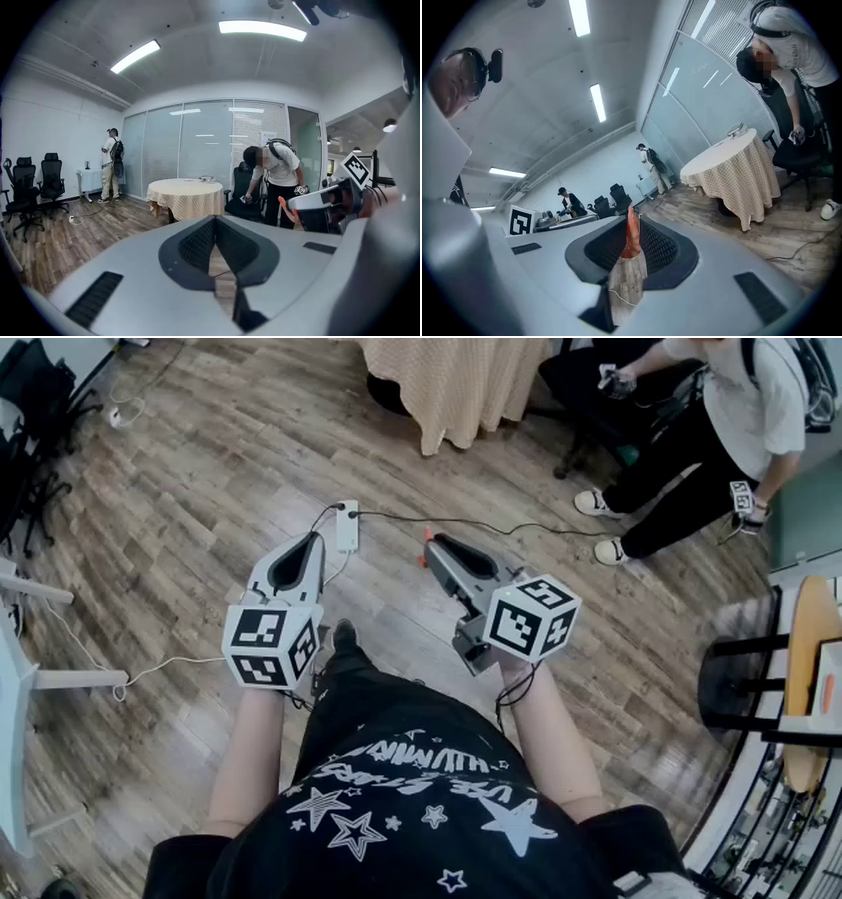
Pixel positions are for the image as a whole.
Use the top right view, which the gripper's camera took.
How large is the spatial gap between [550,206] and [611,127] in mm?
3988

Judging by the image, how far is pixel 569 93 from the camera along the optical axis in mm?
2043

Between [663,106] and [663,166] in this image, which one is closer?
[663,106]

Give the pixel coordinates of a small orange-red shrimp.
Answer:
[630, 234]

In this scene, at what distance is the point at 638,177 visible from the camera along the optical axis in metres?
3.593

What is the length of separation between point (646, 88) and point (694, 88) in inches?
50.94

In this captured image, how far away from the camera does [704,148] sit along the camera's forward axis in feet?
5.559

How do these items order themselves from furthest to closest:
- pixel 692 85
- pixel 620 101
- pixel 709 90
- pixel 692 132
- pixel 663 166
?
pixel 620 101
pixel 663 166
pixel 692 132
pixel 692 85
pixel 709 90

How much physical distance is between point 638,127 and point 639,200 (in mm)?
2696

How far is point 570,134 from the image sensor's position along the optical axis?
3.355 metres

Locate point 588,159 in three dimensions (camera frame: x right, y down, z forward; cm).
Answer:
(-170.9, -29.6, 362.6)

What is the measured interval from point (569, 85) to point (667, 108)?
2.488m

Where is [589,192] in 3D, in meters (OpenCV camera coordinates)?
(-1.592, 0.891, 3.388)

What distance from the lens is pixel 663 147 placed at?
9.754ft

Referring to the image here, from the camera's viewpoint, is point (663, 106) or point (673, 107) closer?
point (673, 107)

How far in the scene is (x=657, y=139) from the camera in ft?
9.961

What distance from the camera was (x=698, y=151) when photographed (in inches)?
74.00

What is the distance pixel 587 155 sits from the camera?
3653 millimetres
